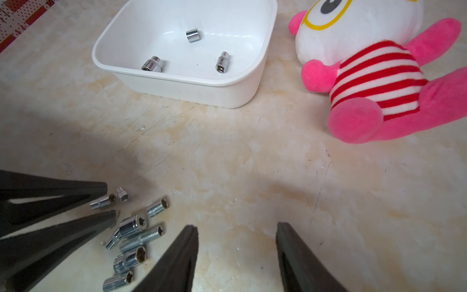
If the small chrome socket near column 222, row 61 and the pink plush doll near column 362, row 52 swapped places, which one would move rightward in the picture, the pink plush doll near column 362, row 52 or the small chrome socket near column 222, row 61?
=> the small chrome socket
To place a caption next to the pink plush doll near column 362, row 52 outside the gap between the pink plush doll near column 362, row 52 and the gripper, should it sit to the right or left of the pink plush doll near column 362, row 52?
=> right
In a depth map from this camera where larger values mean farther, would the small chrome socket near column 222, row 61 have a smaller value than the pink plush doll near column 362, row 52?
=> no
